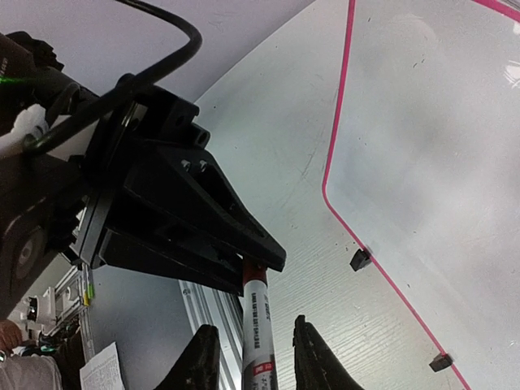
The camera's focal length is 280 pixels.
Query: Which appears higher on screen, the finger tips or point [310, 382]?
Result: the finger tips
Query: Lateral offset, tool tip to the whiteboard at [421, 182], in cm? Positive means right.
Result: 13
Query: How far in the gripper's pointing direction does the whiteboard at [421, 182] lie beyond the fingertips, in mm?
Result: 115
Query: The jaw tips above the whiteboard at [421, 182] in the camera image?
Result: no
